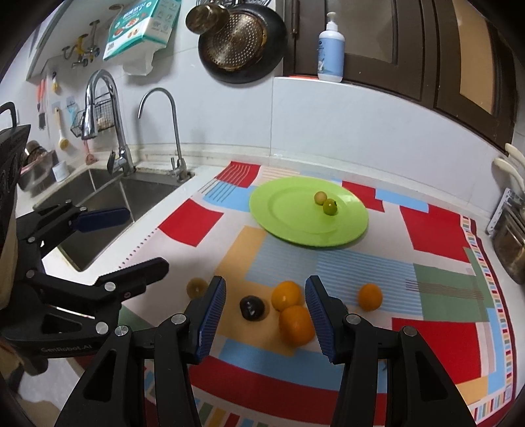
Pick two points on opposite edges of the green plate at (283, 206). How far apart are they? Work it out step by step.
Actual size ~ 21.4 cm
Edges: (249, 203), (368, 220)
Size in the image = sqrt((368 - 249)**2 + (220 - 203)**2) = 120 px
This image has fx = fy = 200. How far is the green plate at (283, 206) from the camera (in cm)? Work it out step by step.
Distance = focal length * actual size / size in the image = 200 * 21.4 / 120 = 35.7 cm
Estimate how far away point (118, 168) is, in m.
0.53
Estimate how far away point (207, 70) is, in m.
0.38
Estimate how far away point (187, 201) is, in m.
0.37
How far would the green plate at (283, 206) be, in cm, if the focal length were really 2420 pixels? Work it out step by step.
Distance = focal length * actual size / size in the image = 2420 * 21.4 / 120 = 431.6 cm
